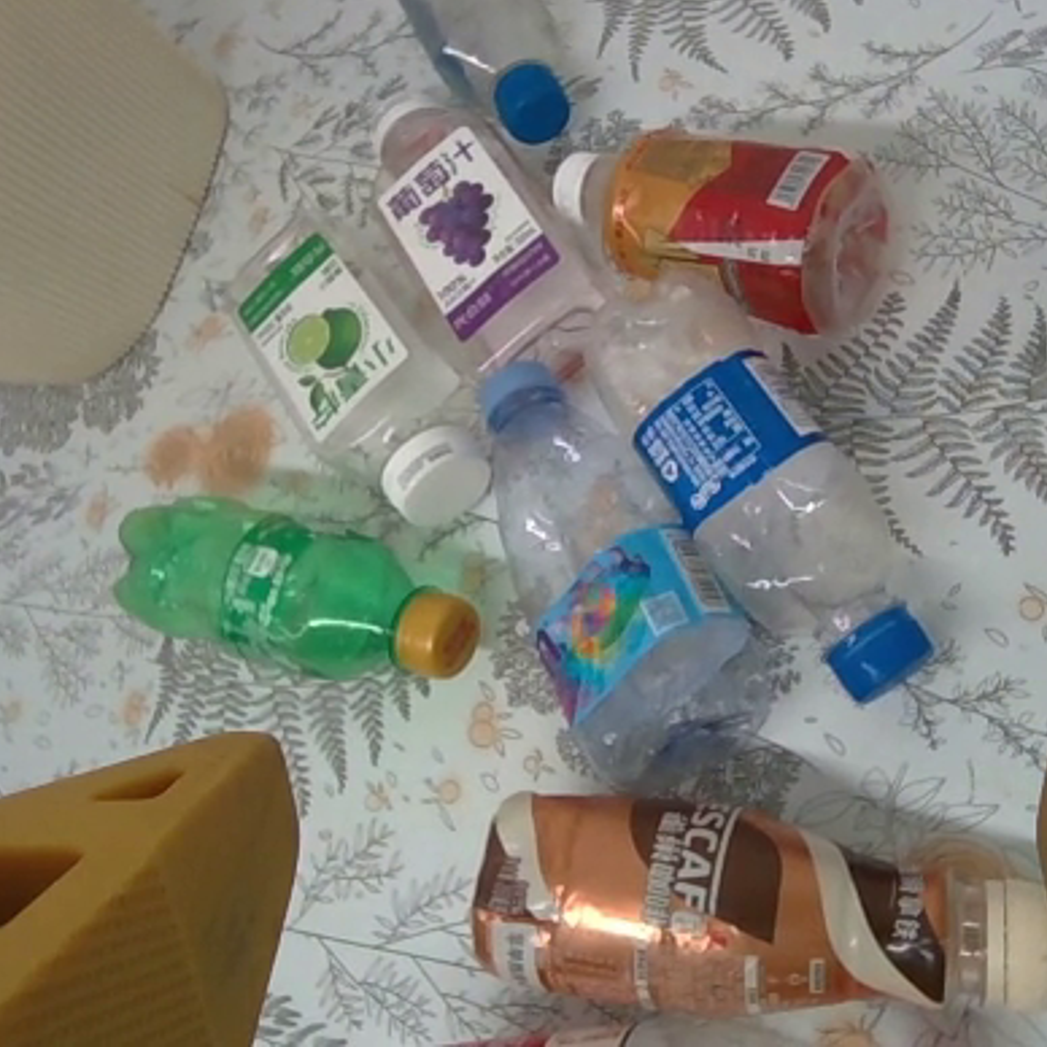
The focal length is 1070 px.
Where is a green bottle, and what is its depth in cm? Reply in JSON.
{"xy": [319, 603], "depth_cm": 38.6}
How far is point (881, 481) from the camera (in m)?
0.373
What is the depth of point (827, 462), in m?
0.333
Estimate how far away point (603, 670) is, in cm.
33.0
